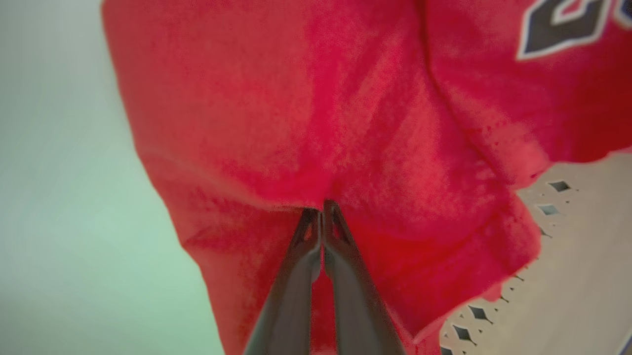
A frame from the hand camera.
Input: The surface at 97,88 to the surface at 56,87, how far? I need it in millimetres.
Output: That's roughly 12 mm.
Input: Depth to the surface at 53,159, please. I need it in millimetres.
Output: Somewhere near 81 mm.
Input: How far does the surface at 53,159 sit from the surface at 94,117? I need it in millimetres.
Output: The distance is about 23 mm.
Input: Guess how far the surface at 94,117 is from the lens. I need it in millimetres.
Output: About 79 mm.
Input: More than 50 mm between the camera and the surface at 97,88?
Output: Yep
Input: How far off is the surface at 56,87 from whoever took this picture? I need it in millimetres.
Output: Estimated at 72 mm.
